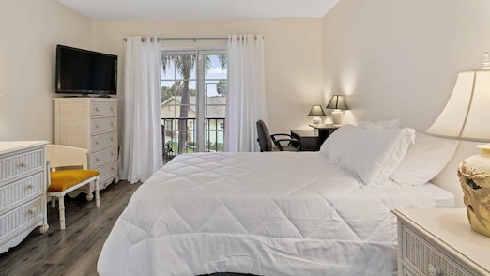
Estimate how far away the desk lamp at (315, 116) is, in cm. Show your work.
Edges: (316, 104), (316, 124)
Real size ≈ 29.0 cm
Apparent size = 124 - 104 = 20 px
Focal length ≈ 260 px
Depth = focal length · real size / apparent size = 260 · 29.0 / 20 = 377.0 cm
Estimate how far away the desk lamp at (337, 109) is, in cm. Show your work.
Edges: (330, 98), (342, 122)
Real size ≈ 34.0 cm
Apparent size = √((342 - 330)² + (122 - 98)²) = 27 px
Depth = focal length · real size / apparent size = 260 · 34.0 / 27 = 327.4 cm
